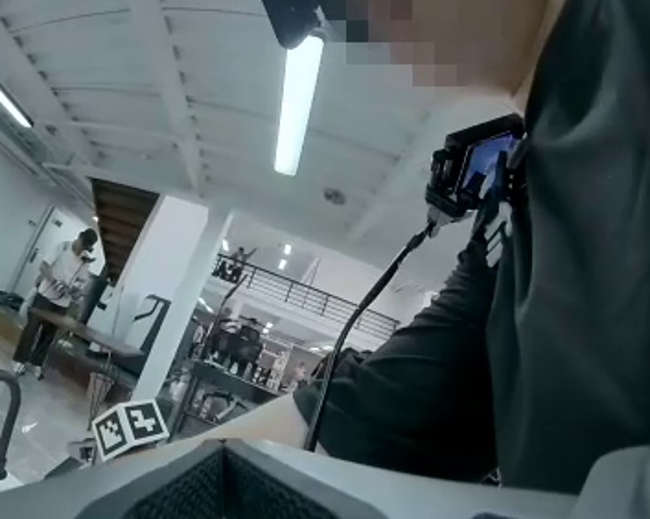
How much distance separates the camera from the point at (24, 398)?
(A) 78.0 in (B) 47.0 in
B
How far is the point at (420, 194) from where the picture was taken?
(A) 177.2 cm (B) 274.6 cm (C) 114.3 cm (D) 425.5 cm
B
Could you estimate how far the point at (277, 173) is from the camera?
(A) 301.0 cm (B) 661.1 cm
A
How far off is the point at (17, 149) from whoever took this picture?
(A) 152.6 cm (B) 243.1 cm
B
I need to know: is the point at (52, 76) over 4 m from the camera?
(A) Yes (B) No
B
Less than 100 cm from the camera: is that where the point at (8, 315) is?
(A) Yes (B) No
B
